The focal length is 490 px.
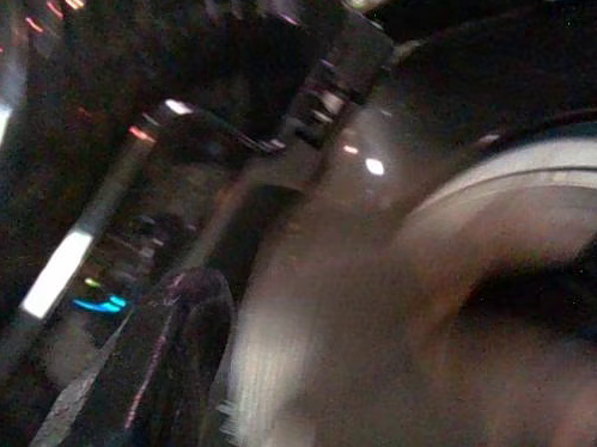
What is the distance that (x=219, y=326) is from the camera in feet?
0.312

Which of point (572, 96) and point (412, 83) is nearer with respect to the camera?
point (572, 96)

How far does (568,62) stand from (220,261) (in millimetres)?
265

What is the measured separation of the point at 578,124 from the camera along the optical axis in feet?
1.017

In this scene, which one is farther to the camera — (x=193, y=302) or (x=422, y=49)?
(x=422, y=49)

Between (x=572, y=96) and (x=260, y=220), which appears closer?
(x=572, y=96)

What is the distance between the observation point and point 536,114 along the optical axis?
326 mm

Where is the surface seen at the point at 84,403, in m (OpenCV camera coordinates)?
(-0.029, 0.024, 0.064)

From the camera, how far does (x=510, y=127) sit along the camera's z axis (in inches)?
13.67

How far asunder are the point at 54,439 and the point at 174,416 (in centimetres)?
1.6

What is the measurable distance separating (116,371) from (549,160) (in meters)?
0.354

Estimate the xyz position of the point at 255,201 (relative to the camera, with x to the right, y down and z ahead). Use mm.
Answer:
(-35, -17, 397)

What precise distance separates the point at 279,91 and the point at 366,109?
74mm

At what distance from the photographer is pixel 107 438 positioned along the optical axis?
0.060m

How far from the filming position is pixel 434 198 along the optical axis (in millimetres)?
426

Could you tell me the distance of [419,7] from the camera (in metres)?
0.359

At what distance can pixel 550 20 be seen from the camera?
0.918 ft

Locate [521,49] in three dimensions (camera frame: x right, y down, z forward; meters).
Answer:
(0.138, -0.108, 0.305)

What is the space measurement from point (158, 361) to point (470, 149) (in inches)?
14.03

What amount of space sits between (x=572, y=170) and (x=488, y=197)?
0.077 meters

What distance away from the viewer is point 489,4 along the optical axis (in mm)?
310

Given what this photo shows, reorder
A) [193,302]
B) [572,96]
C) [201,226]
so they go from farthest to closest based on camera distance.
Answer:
[201,226] → [572,96] → [193,302]

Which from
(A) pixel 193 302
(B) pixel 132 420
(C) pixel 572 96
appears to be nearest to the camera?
(B) pixel 132 420
